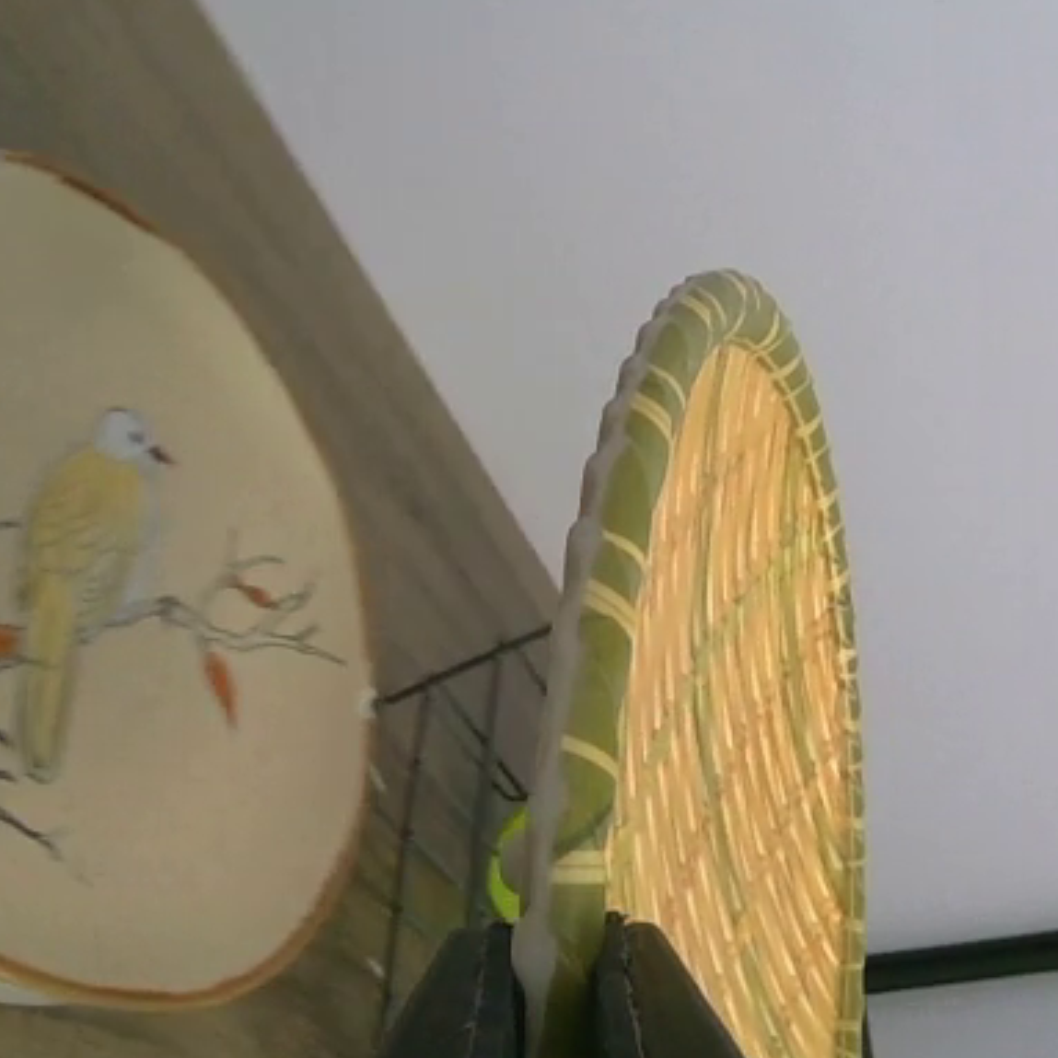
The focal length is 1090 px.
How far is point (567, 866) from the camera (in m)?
0.084
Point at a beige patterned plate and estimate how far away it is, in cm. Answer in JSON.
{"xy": [40, 573], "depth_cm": 24.5}
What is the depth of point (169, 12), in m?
0.412
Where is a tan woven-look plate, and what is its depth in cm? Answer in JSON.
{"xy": [736, 725], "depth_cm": 17.7}
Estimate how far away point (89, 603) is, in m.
0.258
